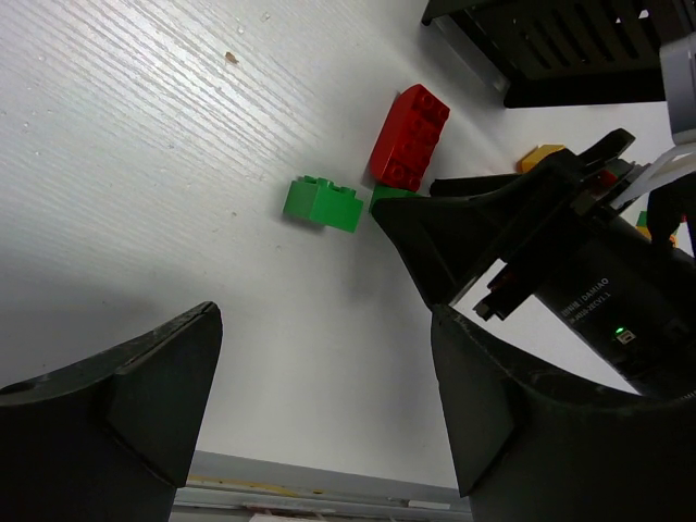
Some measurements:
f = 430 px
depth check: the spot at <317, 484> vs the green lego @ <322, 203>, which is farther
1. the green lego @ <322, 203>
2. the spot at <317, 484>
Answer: 2.
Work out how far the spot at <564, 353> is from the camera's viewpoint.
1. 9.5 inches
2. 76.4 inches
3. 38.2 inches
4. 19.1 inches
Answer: 4.
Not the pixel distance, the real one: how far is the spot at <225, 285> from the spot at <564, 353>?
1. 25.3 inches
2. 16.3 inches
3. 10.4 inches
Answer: 2.
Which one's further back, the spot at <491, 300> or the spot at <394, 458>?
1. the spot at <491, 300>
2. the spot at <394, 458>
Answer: 2.
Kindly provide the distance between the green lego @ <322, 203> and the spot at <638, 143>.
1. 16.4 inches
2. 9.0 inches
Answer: 1.
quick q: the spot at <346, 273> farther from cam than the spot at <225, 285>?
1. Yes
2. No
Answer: 1.
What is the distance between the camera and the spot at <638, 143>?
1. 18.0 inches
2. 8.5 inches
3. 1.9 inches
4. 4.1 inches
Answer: 1.
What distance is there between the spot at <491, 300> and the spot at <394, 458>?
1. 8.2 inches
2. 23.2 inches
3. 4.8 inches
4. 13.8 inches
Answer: 1.
